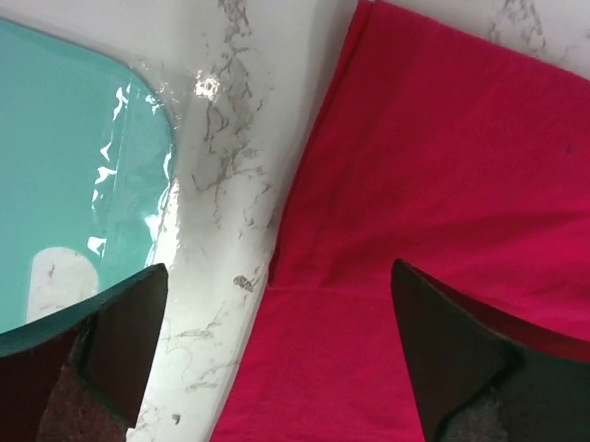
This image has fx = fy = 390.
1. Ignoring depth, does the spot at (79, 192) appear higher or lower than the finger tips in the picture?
Higher
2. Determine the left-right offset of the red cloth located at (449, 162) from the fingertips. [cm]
Right 6.8 cm
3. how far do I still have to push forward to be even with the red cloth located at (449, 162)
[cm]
3.6 cm
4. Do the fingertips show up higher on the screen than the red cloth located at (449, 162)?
No
